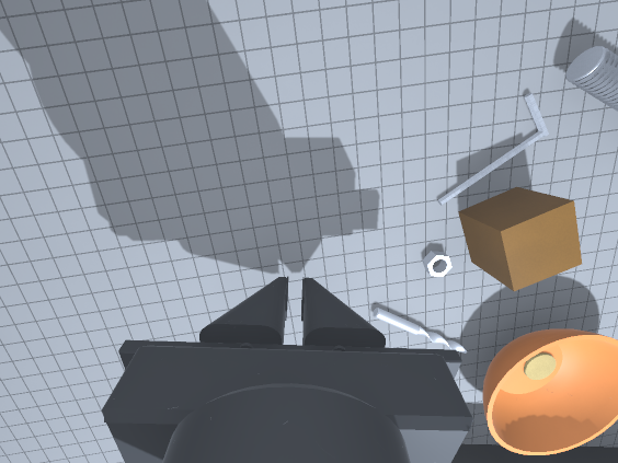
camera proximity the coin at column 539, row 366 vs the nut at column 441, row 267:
The nut.
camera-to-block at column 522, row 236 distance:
5 inches.
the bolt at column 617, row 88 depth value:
5 inches.
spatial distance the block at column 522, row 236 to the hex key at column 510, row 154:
2 inches.
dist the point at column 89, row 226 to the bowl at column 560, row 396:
12 inches.
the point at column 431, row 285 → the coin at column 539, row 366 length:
4 inches.
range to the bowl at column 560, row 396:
8 inches.
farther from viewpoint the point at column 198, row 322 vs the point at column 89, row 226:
The point at column 198, row 322.
